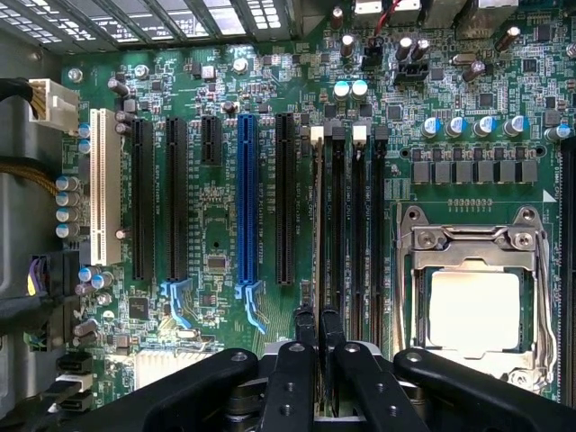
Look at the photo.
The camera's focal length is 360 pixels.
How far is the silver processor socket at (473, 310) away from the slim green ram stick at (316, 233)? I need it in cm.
8.8 cm.
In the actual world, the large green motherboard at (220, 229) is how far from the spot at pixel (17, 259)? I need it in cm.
11.0 cm.
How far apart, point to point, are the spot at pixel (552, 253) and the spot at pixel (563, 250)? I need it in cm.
0.6 cm.
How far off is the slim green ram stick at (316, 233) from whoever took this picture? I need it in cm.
18.6 cm.
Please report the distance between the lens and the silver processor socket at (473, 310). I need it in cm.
17.6 cm.
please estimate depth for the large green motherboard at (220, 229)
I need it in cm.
20.0 cm.
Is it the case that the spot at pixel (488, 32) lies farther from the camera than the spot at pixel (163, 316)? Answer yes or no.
No.
